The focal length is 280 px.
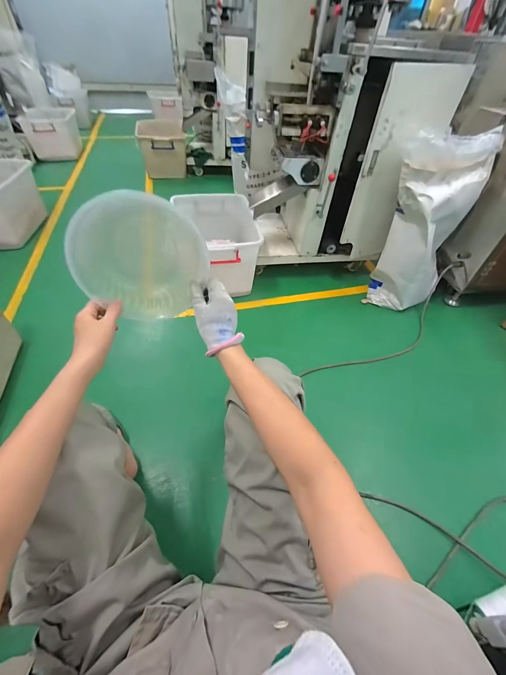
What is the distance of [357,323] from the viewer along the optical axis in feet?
4.923

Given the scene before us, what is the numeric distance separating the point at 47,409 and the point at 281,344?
122.6 cm

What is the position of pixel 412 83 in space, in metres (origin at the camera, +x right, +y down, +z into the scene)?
(0.554, -0.884, 0.981)

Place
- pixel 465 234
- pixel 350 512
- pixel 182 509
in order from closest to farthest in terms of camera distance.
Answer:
pixel 350 512 → pixel 182 509 → pixel 465 234

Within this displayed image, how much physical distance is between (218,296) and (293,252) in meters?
1.120

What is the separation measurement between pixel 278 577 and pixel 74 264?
56.4 centimetres

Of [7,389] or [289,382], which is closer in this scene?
[289,382]

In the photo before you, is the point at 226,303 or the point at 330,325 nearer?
the point at 226,303

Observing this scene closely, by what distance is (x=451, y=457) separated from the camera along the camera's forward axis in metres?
1.714

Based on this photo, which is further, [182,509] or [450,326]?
[450,326]

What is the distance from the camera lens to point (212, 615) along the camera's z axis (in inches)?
13.16

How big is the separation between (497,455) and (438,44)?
7.590ft

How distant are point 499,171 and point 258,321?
49.87 inches

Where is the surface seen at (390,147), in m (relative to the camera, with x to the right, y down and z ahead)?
(0.552, -0.764, 1.134)

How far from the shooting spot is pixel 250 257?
50.53 inches

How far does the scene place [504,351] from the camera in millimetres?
1451

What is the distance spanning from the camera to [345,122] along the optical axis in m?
1.090

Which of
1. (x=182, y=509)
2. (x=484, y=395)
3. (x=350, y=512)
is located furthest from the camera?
(x=484, y=395)

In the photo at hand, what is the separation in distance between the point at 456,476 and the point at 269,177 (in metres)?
2.171

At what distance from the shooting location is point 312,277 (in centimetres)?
163.9

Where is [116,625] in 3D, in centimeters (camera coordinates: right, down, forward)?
(-17.6, 37.0, 36.3)

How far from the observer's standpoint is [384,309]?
1446 millimetres

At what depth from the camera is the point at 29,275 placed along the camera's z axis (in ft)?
4.974
